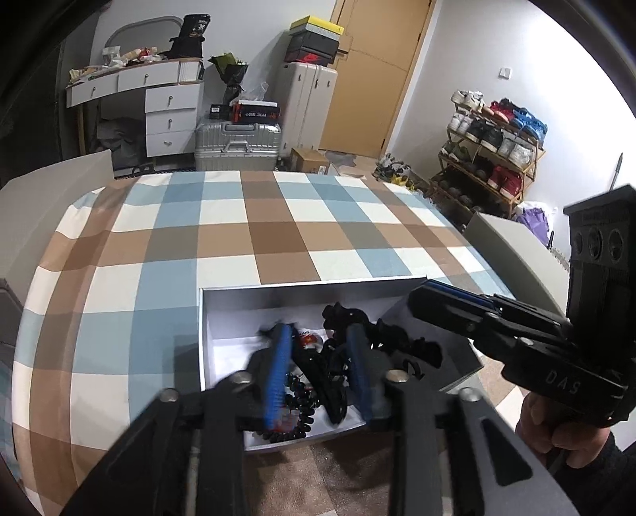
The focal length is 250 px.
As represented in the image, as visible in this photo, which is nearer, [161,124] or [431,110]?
[161,124]

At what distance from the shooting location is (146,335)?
16.1cm

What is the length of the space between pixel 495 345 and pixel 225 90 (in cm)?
194.2

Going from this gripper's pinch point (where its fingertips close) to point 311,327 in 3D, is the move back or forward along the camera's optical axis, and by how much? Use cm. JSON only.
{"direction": "forward", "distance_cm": 6.7}

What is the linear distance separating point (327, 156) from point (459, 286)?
1.879m

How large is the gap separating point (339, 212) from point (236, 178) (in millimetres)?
187

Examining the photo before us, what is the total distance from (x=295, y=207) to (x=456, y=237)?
316 millimetres

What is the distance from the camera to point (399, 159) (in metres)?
2.100

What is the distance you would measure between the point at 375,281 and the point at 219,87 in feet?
6.093

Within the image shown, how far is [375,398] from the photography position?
0.070 meters

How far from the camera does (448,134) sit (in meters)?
1.312

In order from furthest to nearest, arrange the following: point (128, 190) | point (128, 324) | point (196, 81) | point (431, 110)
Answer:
point (431, 110), point (196, 81), point (128, 190), point (128, 324)

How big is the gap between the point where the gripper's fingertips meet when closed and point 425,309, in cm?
6.1

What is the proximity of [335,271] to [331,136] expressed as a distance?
206.1 cm

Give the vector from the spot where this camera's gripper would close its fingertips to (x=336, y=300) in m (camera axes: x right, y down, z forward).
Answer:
(0.014, -0.013, 0.051)

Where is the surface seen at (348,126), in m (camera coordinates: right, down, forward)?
(0.273, -1.298, 1.904)

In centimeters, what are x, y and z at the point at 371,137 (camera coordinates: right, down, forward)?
(51.1, -127.7, 204.6)

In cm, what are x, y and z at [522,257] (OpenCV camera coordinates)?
(40.0, -2.7, 35.4)

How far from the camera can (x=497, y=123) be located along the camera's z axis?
0.954m

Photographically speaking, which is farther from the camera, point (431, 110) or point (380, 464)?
point (431, 110)

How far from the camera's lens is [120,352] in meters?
0.141

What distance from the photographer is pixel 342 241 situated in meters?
0.315

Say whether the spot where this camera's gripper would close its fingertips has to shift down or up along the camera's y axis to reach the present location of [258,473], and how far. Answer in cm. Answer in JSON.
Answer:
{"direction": "down", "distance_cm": 9.6}

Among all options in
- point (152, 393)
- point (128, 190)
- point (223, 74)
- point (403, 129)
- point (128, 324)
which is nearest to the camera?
point (152, 393)

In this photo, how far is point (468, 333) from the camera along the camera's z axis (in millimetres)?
103

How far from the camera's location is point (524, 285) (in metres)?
0.337

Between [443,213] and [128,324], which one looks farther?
[443,213]
